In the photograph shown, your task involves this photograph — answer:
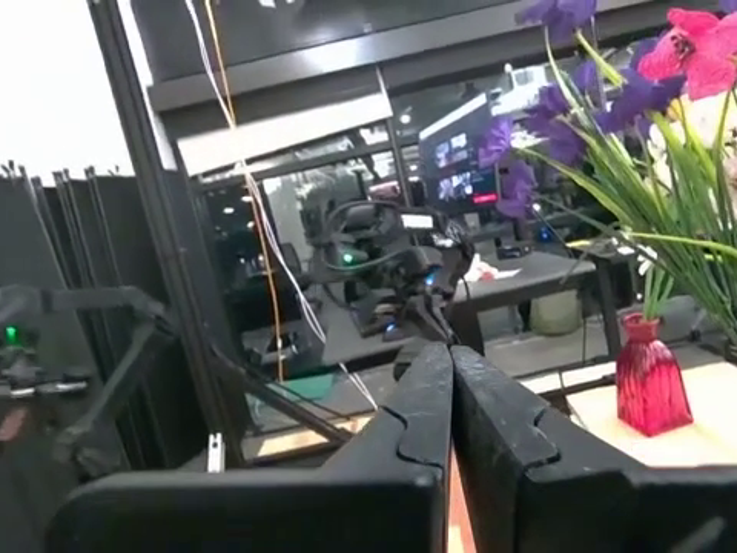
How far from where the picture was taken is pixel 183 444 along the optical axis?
9.739 feet

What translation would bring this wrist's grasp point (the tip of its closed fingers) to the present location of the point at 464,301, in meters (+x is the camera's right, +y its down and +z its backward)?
(0.235, 0.048, -1.187)

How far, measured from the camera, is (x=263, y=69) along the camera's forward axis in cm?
351.5

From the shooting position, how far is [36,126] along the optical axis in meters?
2.840

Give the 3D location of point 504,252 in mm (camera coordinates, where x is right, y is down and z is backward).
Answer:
(480, -83, -1717)

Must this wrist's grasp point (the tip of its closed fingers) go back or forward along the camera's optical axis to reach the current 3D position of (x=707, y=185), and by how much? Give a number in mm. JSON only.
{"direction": "forward", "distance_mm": 151}

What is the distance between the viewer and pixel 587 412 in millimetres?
531

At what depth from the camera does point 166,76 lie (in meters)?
3.602

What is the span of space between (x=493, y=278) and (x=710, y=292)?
1182 millimetres

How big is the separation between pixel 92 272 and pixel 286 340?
149.6 cm

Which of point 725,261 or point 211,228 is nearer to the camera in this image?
point 725,261

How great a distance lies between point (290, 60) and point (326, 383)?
2.311 m

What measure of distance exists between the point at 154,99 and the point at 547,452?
4065 millimetres

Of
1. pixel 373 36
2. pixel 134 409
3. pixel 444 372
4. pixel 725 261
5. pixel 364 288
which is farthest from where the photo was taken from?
pixel 373 36

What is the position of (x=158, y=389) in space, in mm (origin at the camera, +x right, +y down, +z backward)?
(-1170, 635, -2883)

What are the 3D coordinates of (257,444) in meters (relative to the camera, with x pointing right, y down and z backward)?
(-0.216, 0.330, -0.991)

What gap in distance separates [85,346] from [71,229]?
589 mm

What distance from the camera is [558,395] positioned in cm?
89.0

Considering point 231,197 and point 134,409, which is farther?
point 231,197

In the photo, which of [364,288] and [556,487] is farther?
[364,288]

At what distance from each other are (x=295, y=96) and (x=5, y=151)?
5.793 feet

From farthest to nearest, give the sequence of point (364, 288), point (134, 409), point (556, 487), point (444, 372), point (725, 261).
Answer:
1. point (134, 409)
2. point (364, 288)
3. point (725, 261)
4. point (444, 372)
5. point (556, 487)

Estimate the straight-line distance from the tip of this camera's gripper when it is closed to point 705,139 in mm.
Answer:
243

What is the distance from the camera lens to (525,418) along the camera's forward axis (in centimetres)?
6.8

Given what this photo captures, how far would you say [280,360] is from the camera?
3803mm

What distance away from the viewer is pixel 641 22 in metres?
3.355

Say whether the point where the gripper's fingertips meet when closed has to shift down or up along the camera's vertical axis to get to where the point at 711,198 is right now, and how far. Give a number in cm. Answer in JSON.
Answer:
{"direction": "up", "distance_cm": 6.1}
